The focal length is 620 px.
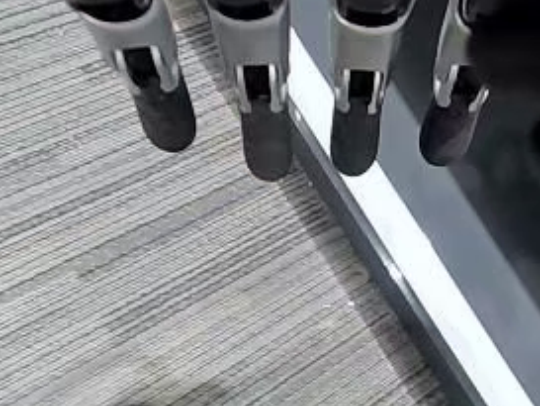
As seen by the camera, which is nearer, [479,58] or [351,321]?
[479,58]

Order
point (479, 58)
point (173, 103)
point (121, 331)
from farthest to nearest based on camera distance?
point (121, 331), point (173, 103), point (479, 58)

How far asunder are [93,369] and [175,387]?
7.2 centimetres

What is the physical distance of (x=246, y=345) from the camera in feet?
1.916

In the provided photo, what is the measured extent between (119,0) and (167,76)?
0.037 meters

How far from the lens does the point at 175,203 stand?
24.51 inches

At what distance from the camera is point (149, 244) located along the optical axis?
60.4 centimetres

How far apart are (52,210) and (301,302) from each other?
24.7cm

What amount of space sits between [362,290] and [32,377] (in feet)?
1.039

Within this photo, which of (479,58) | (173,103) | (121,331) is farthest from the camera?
(121,331)

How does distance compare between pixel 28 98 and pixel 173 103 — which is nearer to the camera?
pixel 173 103

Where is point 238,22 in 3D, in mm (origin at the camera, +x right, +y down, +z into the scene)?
(-6, -39, 144)

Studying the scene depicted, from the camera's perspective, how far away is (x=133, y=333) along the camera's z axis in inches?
22.53

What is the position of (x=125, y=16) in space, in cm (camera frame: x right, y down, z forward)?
(-2.7, -3.5, 12.8)

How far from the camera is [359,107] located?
174 mm

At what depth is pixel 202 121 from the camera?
658 mm

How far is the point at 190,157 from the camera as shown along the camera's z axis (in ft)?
2.109

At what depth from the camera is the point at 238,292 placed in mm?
601

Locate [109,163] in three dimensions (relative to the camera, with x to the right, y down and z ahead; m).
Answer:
(-0.152, -0.036, 0.626)

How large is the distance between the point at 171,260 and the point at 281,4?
479 millimetres

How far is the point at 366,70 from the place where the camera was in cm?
16.2

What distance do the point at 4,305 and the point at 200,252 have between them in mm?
176
